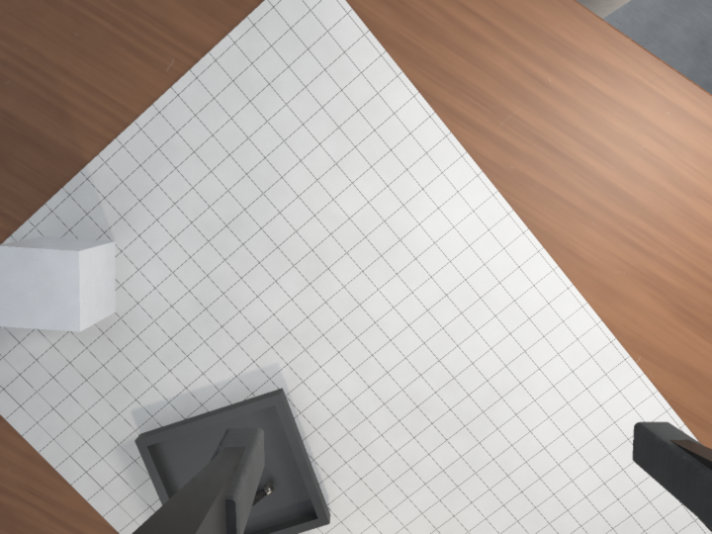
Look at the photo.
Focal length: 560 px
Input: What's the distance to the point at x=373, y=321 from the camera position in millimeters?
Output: Somewhere near 442 mm.
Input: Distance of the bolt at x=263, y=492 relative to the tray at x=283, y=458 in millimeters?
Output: They're about 32 mm apart.
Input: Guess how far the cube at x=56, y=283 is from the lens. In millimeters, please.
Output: The cube at x=56, y=283 sits about 381 mm away.
